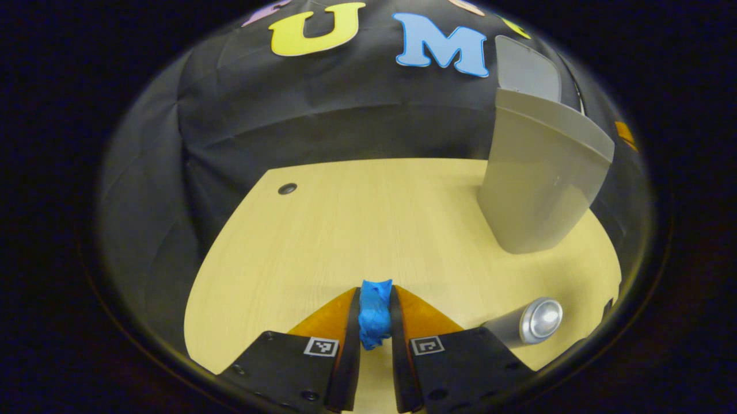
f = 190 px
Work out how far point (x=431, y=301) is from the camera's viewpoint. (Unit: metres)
0.213
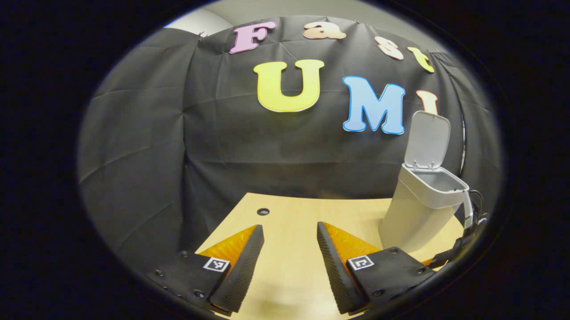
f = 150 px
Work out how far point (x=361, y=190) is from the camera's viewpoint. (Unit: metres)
0.664
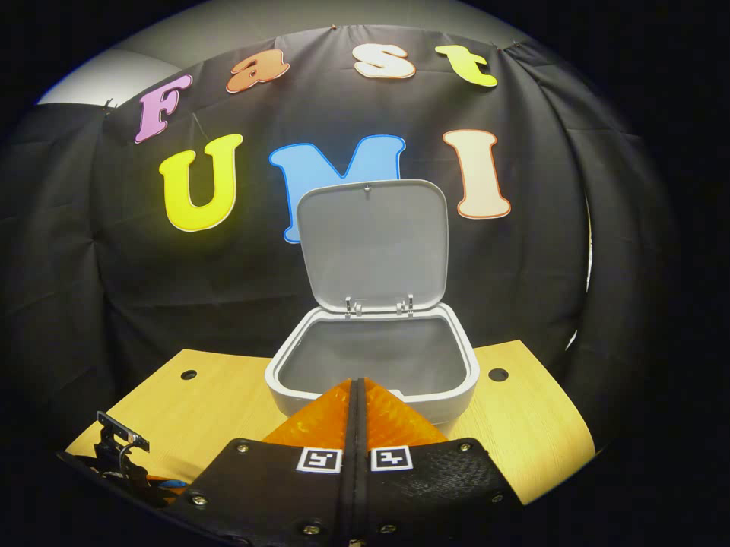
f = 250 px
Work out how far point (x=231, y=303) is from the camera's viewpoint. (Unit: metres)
0.650
